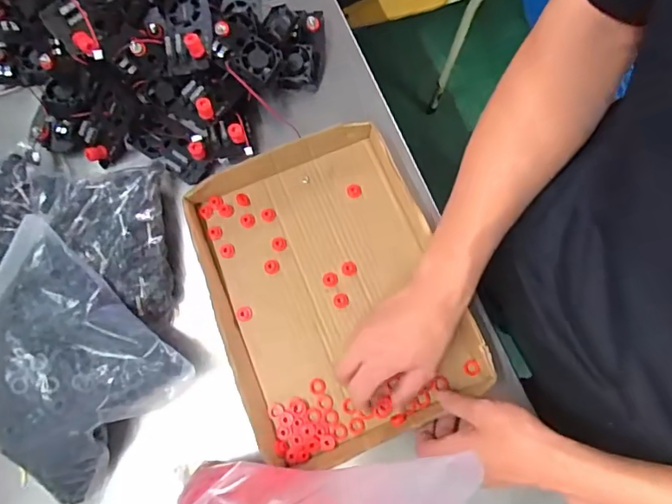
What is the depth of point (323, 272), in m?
0.506
